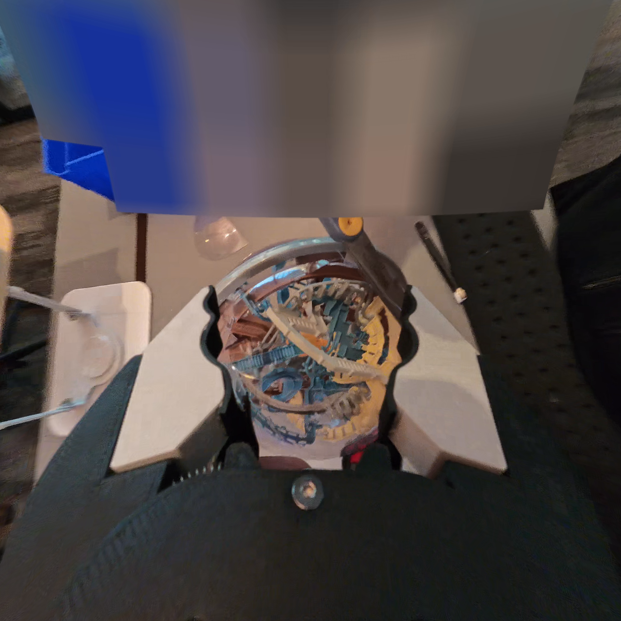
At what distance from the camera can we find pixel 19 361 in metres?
1.236

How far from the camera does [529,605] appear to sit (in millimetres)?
37

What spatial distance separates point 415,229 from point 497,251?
0.329 feet

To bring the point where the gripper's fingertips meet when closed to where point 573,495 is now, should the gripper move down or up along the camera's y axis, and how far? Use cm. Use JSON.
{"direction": "down", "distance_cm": 5.2}

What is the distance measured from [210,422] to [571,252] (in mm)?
391

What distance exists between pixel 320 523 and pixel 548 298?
368mm

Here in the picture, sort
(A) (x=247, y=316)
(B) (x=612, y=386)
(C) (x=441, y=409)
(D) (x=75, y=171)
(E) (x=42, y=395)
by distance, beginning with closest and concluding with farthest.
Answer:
(C) (x=441, y=409), (A) (x=247, y=316), (B) (x=612, y=386), (D) (x=75, y=171), (E) (x=42, y=395)

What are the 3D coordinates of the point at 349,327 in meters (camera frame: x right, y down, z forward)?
(0.029, 0.013, 0.192)

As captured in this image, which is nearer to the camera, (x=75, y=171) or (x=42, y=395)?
(x=75, y=171)

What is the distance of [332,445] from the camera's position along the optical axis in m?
0.198

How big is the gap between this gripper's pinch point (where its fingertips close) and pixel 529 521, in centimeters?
12.4

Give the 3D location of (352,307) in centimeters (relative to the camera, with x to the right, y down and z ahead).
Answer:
(3.1, -0.3, 19.2)

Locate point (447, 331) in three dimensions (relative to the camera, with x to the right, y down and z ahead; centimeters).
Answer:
(5.0, 0.8, 9.5)

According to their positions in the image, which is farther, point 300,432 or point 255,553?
point 300,432

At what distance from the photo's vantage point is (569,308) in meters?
0.285

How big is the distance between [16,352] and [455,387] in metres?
1.766

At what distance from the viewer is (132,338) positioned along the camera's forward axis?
1.309 feet

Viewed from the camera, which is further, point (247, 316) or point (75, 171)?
point (75, 171)

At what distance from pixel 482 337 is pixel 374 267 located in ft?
0.722

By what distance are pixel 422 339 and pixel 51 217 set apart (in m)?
2.118

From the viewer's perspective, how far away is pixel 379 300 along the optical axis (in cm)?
19.0

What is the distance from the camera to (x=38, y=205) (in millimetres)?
1509

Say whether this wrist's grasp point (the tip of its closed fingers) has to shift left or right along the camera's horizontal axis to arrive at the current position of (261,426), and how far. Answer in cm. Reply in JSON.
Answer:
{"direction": "left", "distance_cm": 3.6}

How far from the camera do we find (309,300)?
18.7cm

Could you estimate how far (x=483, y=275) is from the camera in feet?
1.031

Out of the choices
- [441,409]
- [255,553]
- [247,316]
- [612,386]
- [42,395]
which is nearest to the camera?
[255,553]

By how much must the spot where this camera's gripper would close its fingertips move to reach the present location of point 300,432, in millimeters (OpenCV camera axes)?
(-8, 105, 41)
